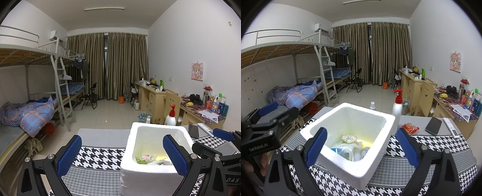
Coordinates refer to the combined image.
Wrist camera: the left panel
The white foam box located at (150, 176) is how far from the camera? The distance from the camera to the white foam box located at (150, 176) is 12 centimetres.
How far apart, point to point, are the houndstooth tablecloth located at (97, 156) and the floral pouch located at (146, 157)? A string stretched from the houndstooth tablecloth located at (97, 156) to the floral pouch located at (146, 157) would measure 19 centimetres.
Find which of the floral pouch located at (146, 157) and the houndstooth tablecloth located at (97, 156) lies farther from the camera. Comparing the houndstooth tablecloth located at (97, 156) and the floral pouch located at (146, 157), the more distant object is the houndstooth tablecloth.
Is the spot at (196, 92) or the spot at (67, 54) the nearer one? Between the spot at (67, 54) and the spot at (196, 92), the nearer to the camera turns out to be the spot at (196, 92).
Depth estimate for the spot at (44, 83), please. The distance between the lens and the spot at (44, 83) is 216 centimetres.
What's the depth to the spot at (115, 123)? The spot at (115, 123) lies at roughly 200 centimetres from the camera.
